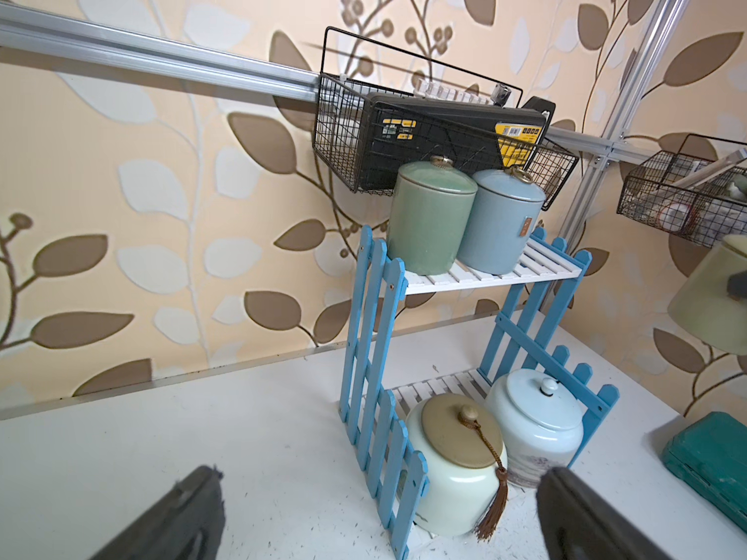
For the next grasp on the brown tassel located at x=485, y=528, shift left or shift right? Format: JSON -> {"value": "right"}
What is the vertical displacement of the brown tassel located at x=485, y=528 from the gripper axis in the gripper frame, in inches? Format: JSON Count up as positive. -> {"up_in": -12.1}
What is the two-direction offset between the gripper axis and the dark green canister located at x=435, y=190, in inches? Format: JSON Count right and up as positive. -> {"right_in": 1.8, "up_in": 1.3}
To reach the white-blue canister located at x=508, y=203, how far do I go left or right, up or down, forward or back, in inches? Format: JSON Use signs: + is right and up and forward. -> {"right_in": 4.9, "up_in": 0.6, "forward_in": 10.8}
